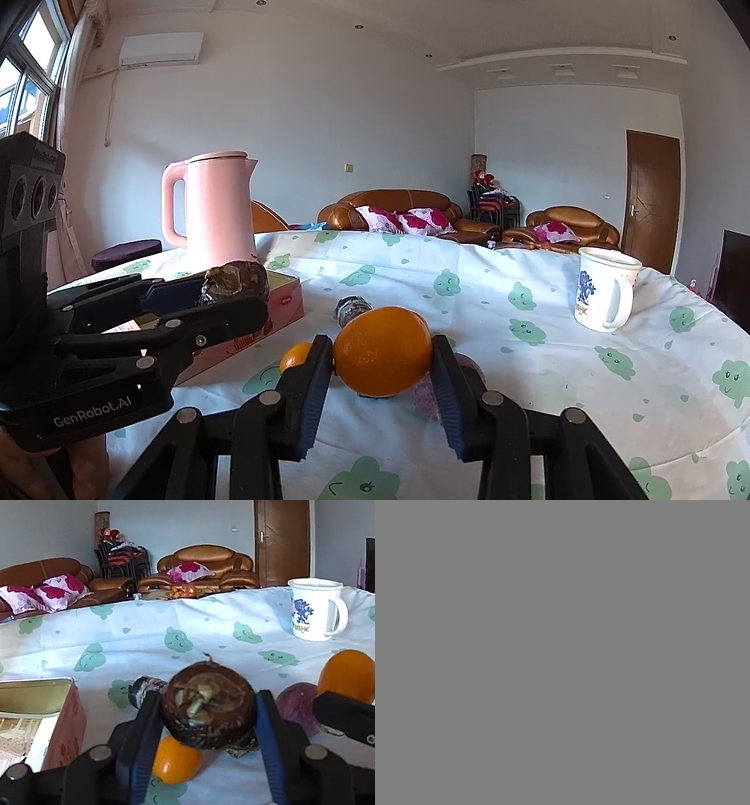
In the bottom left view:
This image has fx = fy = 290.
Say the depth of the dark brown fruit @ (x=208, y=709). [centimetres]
Depth: 10.3 cm.
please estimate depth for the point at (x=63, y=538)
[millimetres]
Maybe 3496 mm.
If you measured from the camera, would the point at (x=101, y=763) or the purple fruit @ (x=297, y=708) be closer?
The point at (x=101, y=763) is closer.
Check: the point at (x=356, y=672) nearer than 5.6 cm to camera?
No.
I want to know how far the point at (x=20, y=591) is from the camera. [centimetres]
Depth: 218.9 cm.
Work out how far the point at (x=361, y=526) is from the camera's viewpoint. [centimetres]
Its depth is about 222.6 cm.
